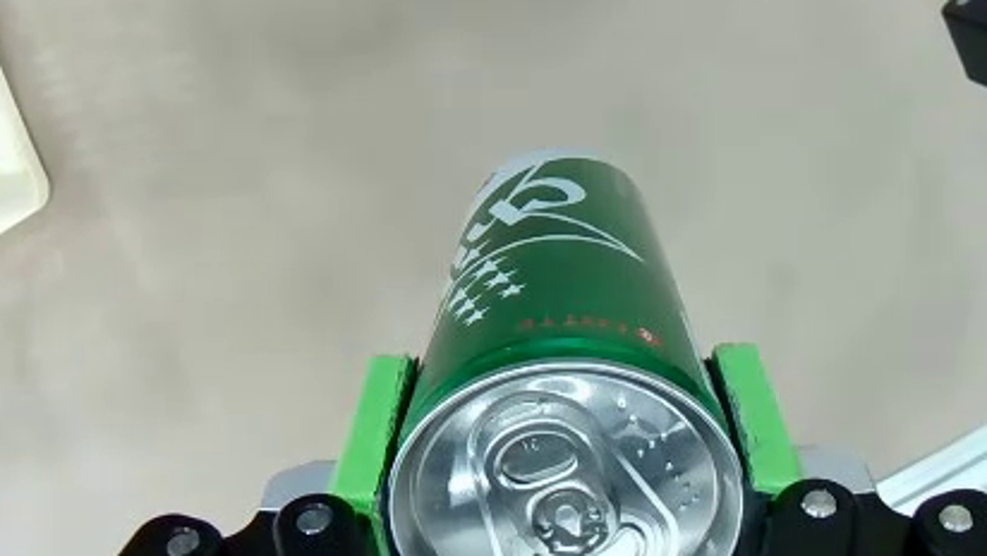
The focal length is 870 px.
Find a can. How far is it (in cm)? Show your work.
Position in the image: (564, 492)
Edges: (410, 396), (715, 396)
Span in the image = 715 - 410 = 305 px
Actual span ≈ 4.3 cm
Depth = focal length × actual span / span in the image = 870 × 4.3 / 305 = 12.3 cm
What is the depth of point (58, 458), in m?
0.500
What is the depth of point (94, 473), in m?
0.499
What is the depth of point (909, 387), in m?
0.465
